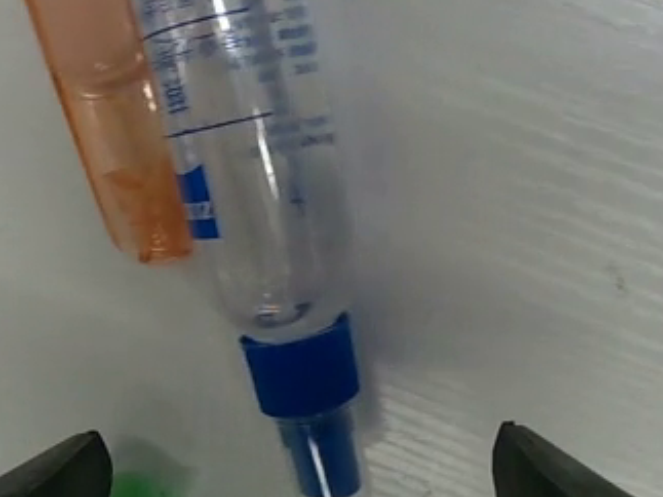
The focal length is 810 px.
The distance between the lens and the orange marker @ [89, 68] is 17 cm.
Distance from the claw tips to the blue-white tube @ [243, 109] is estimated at 6 cm.
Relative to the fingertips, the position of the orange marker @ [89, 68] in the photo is higher.
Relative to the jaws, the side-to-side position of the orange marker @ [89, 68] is 4 cm left.
